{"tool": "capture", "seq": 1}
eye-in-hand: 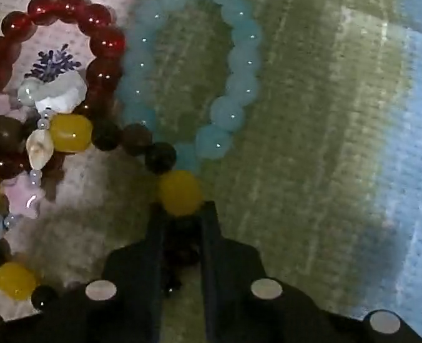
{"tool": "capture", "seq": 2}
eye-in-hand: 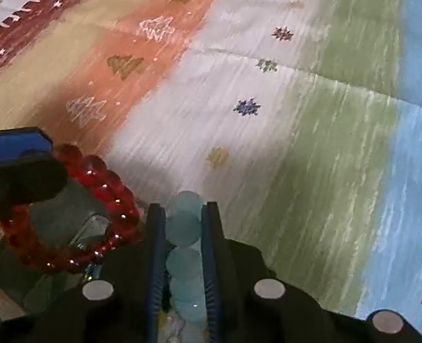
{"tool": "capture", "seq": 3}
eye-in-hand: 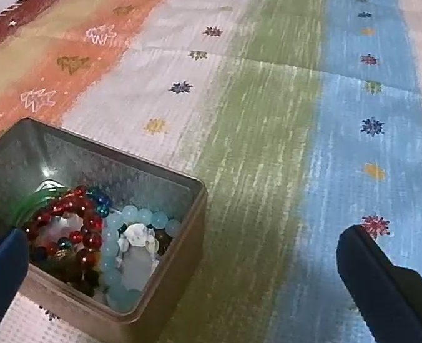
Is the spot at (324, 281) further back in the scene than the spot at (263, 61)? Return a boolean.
False
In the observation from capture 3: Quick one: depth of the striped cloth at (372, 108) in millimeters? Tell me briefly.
Close to 352 mm.
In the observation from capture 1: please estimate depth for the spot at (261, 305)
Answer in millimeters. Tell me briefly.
Roughly 76 mm.
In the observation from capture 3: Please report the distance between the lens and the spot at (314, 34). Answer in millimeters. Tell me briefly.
Maybe 440 mm.
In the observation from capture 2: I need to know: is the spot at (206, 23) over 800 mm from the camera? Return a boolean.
False
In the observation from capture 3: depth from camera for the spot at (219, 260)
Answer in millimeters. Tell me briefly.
Approximately 256 mm.
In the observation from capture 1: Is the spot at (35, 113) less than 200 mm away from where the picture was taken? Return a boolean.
True
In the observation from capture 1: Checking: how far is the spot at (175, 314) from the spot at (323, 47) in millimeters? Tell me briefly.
111 mm or so.
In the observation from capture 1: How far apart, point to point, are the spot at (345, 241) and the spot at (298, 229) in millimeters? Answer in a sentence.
It's about 17 mm.
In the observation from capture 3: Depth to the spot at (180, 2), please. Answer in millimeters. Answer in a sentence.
The depth is 494 mm.
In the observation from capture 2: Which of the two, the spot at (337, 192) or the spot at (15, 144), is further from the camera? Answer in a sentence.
That's the spot at (337, 192).
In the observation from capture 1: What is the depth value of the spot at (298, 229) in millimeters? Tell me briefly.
Depth: 125 mm.
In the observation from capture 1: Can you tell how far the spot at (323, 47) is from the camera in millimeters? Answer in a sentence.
I'd estimate 140 mm.
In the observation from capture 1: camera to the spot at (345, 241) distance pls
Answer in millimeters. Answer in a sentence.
That's 124 mm.
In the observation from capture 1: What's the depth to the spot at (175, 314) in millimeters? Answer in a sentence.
It's about 118 mm away.
